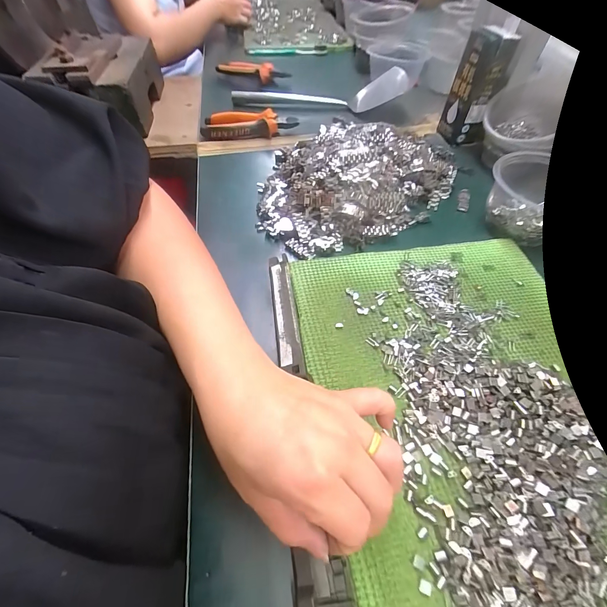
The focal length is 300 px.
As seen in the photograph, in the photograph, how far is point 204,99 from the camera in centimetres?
74.2

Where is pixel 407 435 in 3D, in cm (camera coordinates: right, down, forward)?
(7.6, 9.7, 22.1)

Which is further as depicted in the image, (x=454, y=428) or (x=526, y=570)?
(x=454, y=428)

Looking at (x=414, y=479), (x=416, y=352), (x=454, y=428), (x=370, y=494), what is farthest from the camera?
(x=416, y=352)

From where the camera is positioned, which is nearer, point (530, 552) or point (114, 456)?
point (114, 456)

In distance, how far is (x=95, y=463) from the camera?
0.128 meters

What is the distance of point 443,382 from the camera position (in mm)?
239

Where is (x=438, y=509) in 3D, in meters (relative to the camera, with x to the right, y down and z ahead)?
(0.086, 0.132, 0.194)

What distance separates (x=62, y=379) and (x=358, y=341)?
20.5 centimetres

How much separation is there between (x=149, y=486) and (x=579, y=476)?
0.857 feet

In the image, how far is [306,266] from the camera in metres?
0.317

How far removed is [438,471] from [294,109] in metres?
0.613

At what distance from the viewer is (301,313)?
284 mm

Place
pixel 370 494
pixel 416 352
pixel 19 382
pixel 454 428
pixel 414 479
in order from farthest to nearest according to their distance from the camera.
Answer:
pixel 416 352, pixel 454 428, pixel 414 479, pixel 370 494, pixel 19 382

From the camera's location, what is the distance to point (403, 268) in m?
0.316

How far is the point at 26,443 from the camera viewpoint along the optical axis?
11.4 cm

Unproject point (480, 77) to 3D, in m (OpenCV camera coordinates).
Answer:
(0.242, -0.309, 0.412)

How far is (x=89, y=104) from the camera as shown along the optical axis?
0.722ft

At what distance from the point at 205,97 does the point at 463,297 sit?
0.772 m

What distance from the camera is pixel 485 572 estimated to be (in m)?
0.174

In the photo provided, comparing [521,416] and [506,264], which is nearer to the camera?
[521,416]

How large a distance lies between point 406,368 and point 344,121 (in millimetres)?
423

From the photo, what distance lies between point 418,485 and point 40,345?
229 millimetres
